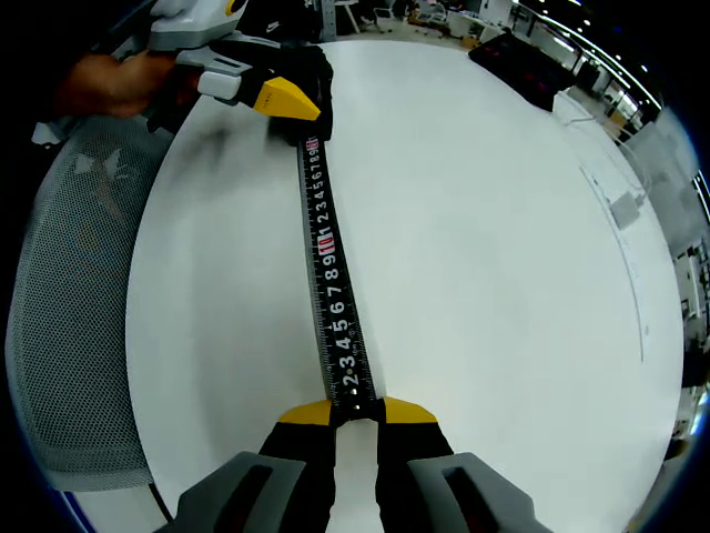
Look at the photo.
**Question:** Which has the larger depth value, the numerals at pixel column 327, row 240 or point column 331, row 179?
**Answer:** Point column 331, row 179

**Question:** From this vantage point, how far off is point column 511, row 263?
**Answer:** Around 146 mm

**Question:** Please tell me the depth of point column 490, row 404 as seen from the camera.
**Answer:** Around 119 mm

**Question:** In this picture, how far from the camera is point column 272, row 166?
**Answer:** Around 172 mm

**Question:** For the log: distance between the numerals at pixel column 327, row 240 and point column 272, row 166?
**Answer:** Around 101 mm

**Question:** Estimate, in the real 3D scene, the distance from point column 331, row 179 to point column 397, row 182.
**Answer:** Around 50 mm

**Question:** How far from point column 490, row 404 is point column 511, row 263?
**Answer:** Around 100 mm

